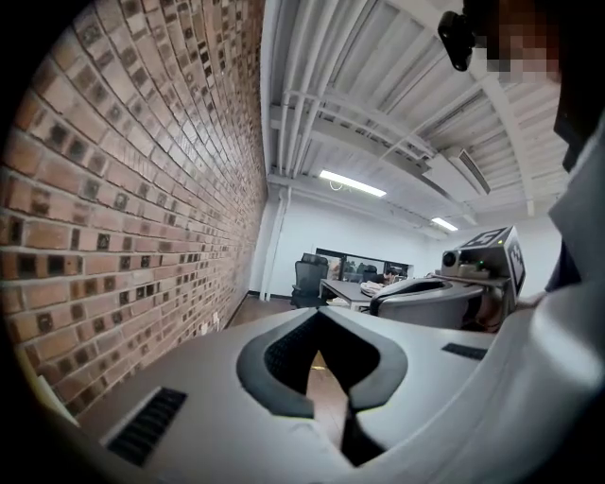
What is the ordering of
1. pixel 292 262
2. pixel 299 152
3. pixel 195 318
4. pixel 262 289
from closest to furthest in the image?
pixel 195 318
pixel 299 152
pixel 262 289
pixel 292 262

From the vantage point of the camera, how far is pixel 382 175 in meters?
2.452

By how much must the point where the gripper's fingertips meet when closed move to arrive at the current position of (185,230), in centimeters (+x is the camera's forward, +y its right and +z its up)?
(46.4, -63.8, 9.0)

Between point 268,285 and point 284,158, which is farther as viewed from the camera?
point 268,285

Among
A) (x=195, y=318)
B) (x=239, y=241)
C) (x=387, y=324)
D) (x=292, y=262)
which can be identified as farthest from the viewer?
(x=292, y=262)

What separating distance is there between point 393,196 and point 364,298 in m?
2.641

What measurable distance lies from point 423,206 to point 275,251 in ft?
12.053

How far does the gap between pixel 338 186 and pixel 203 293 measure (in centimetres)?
296.4

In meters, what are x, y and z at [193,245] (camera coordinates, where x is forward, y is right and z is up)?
(0.662, -0.665, -0.044)

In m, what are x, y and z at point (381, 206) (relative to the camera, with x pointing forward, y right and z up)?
(3.228, 1.670, 0.750)

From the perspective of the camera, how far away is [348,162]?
237.6 centimetres

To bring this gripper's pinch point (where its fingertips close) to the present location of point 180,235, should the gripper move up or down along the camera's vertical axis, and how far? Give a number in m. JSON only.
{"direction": "up", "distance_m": 0.061}

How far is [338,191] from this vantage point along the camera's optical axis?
118.82 inches

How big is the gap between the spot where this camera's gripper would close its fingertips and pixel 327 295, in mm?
2261

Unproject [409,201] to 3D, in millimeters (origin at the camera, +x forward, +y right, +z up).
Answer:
(3012, 2347, 862)

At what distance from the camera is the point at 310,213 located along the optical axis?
126.95 inches

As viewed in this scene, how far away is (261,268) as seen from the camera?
111.00 inches

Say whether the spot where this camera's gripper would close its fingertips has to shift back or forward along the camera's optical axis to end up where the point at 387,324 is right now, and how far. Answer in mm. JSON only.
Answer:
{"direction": "back", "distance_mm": 42}

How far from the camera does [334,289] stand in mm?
1786

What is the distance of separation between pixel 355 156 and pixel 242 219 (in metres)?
2.042

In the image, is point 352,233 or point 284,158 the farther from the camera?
point 352,233

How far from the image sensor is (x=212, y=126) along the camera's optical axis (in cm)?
52.7

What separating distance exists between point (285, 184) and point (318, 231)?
4.040 feet

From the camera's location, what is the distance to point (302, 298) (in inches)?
77.92

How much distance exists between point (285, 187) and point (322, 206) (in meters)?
1.001

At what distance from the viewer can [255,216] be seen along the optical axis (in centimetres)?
229.4
